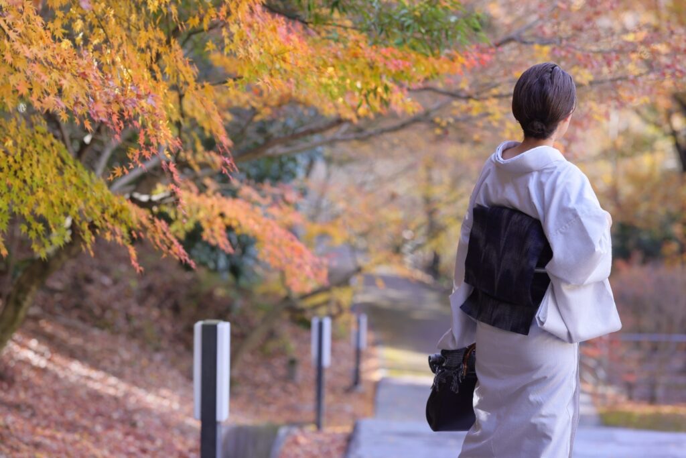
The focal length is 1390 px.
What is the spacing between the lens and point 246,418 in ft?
57.8

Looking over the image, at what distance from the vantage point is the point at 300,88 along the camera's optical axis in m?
7.18

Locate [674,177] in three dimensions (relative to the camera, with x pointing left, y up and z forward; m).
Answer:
(-6.69, 1.04, 27.98)

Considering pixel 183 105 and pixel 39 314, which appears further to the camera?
pixel 39 314

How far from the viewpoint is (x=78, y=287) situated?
66.7ft

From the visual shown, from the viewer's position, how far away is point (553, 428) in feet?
14.3

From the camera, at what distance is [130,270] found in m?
22.4

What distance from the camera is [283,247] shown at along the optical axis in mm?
9625

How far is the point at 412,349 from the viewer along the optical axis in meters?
30.7

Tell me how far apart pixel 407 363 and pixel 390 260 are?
7310mm

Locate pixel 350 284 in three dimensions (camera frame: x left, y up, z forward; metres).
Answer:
(-0.13, -0.93, 23.09)

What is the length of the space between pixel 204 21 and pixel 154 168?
4837mm

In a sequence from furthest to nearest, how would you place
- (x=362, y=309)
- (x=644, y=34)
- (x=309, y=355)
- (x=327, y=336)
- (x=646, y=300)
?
(x=362, y=309) > (x=309, y=355) > (x=646, y=300) > (x=327, y=336) > (x=644, y=34)

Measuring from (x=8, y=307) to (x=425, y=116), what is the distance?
3.82 meters

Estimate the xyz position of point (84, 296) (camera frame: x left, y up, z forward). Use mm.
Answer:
(3758, -982, 20141)

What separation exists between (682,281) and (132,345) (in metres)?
8.63

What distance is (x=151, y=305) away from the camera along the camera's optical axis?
74.2 ft

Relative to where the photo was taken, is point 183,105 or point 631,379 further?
point 631,379

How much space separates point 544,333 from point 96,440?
6.93 metres

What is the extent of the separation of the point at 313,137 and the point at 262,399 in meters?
6.84

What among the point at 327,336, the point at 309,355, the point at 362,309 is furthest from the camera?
the point at 362,309

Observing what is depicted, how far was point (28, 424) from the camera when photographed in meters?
10.3
